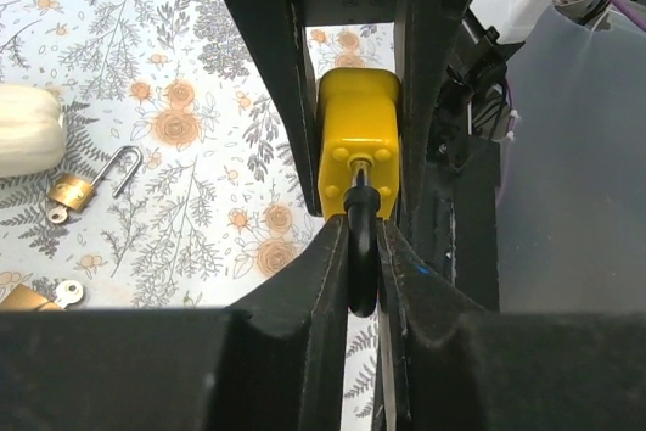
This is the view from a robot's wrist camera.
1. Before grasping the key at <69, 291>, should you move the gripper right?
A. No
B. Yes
A. No
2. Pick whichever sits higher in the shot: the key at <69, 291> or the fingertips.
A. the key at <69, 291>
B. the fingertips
B. the fingertips
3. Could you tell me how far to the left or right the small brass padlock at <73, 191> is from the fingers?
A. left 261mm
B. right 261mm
A. left 261mm
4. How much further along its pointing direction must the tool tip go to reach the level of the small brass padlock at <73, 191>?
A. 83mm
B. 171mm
B. 171mm
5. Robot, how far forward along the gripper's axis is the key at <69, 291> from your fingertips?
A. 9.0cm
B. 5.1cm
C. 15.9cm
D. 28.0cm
A. 9.0cm
